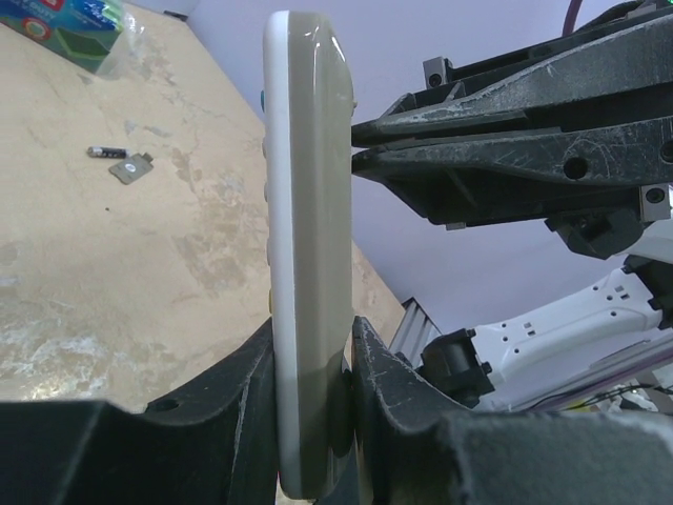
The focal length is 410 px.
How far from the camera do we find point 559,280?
0.73 m

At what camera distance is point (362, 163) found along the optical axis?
0.462 ft

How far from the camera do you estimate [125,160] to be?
454 mm

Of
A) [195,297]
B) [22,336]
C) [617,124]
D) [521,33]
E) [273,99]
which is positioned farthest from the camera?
[521,33]

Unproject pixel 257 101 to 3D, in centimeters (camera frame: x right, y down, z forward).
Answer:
(-17.2, -30.8, 81.7)

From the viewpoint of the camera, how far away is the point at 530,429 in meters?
0.03

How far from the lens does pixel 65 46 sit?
0.46 m

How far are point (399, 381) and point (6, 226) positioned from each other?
36.5 centimetres

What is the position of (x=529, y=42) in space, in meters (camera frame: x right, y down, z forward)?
(0.294, -0.337, 0.641)

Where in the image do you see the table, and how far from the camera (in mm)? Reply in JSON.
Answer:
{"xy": [159, 264], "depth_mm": 411}

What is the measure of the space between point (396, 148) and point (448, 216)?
54mm

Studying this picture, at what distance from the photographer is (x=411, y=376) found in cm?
9.1

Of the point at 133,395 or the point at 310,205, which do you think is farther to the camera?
the point at 133,395

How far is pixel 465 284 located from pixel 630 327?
0.36 m

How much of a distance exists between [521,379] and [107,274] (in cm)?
75.0

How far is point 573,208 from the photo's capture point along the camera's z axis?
0.17 metres

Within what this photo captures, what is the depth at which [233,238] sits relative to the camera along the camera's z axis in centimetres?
52.5

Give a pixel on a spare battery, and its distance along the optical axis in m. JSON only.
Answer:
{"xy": [106, 153], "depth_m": 0.435}

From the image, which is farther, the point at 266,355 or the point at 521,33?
the point at 521,33
